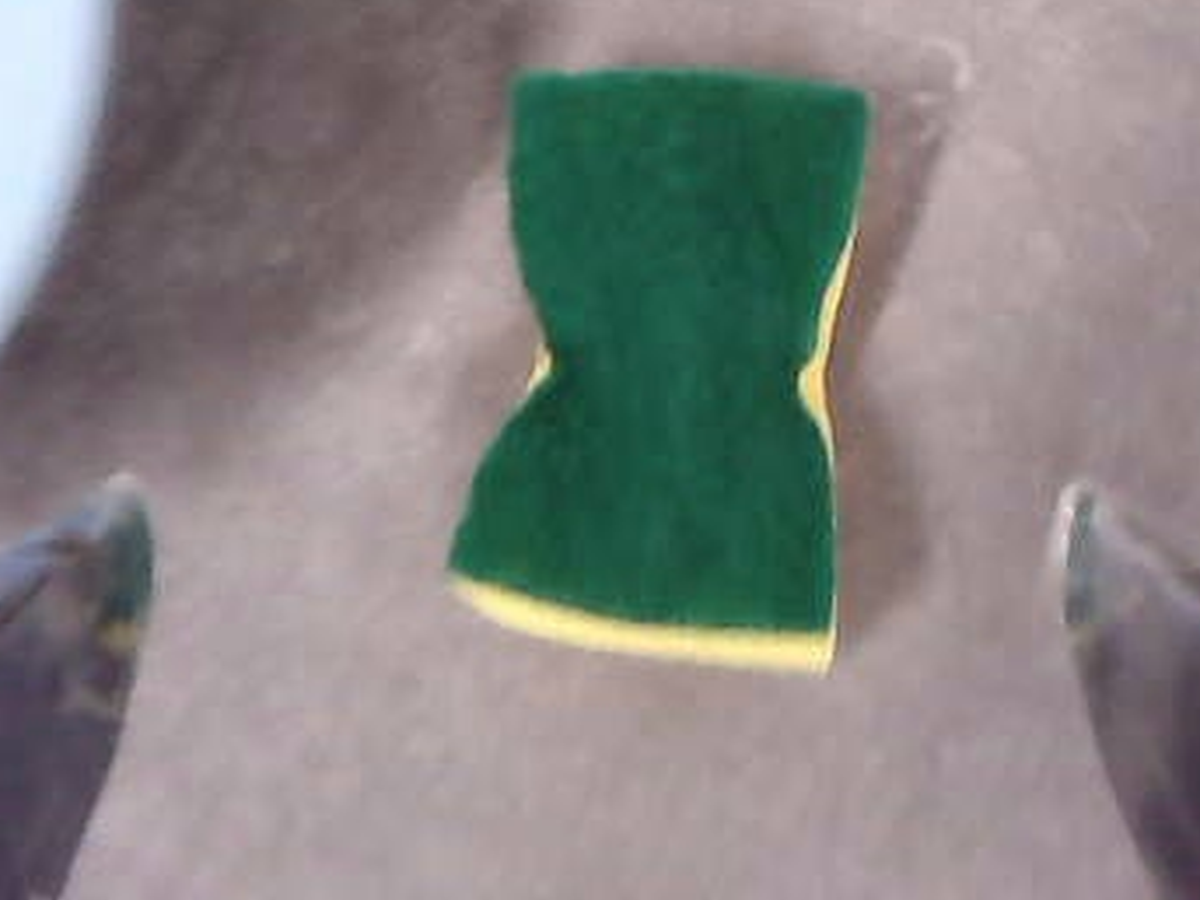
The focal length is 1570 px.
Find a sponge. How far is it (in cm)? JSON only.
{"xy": [648, 509], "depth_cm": 26.8}
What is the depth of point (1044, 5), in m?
0.32
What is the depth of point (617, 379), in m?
0.28
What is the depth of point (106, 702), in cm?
11.9
